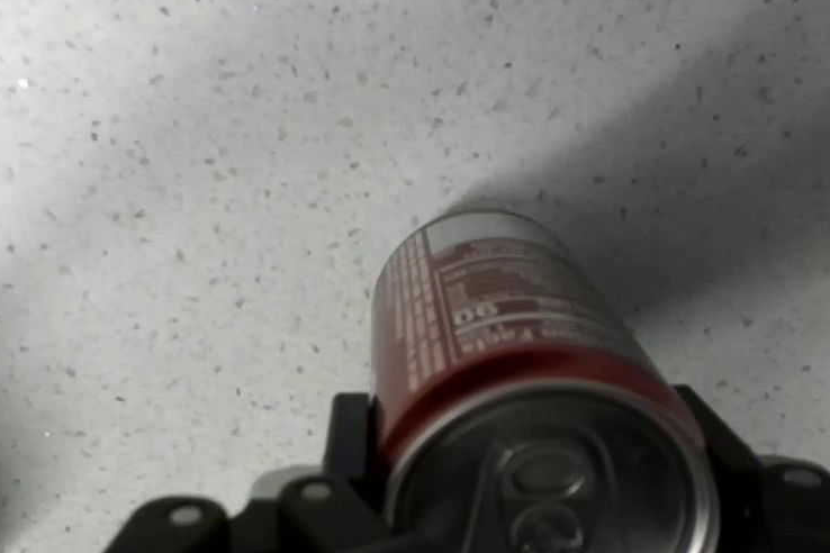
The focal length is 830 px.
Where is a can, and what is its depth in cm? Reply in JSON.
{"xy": [540, 442], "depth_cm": 13.0}
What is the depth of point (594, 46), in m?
0.204
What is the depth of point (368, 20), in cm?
20.2
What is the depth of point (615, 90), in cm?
20.8
